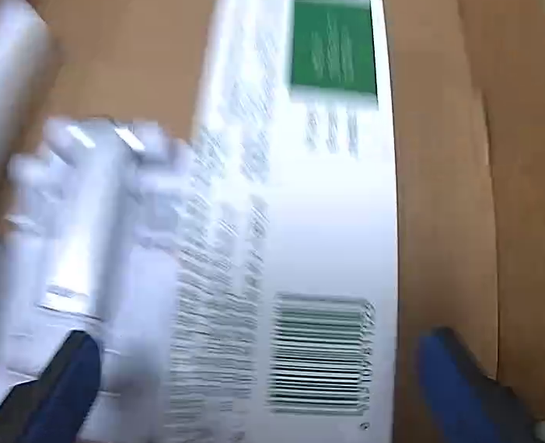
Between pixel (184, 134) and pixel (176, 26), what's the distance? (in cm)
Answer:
6 centimetres
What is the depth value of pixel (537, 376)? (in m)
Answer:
0.13 metres
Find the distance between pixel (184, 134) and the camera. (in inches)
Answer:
7 inches
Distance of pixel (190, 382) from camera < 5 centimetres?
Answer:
No
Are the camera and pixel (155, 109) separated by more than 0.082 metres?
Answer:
Yes
